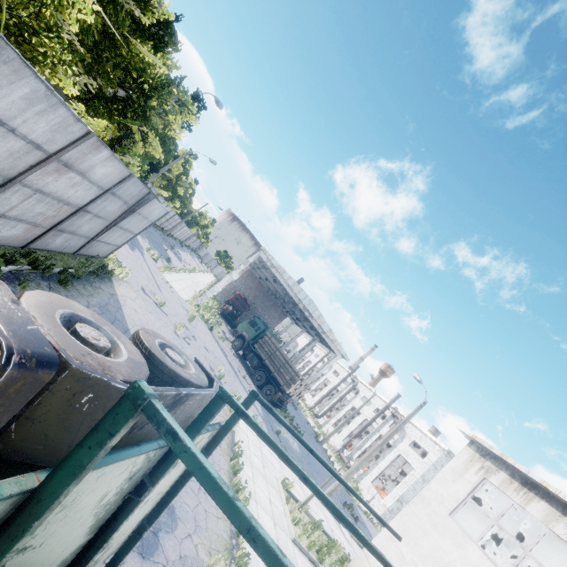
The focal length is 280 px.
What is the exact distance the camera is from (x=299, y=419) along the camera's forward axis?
33.9 metres

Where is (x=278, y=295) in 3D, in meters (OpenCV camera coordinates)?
(-0.70, 1.71, 40.59)

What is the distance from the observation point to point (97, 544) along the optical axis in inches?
102

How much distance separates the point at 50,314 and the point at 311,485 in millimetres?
2692

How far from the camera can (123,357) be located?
8.89ft

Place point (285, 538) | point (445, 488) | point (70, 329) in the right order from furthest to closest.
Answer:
1. point (445, 488)
2. point (285, 538)
3. point (70, 329)

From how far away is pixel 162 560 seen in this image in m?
5.09

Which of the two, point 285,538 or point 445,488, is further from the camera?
point 445,488

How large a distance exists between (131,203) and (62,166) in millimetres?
4627

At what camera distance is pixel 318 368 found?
68.8 metres

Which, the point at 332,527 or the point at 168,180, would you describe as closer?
the point at 332,527

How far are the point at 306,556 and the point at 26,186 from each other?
14072 millimetres

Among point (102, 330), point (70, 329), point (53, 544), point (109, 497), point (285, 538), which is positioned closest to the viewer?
point (53, 544)

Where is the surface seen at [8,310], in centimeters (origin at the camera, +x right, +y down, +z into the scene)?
(-143, 14, 148)

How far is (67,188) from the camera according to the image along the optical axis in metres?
7.13

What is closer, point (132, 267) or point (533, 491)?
point (533, 491)

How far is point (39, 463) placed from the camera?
1954 mm

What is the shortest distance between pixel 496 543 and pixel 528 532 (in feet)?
5.38

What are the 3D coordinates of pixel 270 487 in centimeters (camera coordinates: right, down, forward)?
(-53, 842, 1170)

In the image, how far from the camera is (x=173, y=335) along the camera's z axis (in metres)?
14.5

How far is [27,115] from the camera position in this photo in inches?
184

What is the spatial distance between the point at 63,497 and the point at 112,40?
10360 mm

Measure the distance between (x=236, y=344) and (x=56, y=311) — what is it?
2543cm
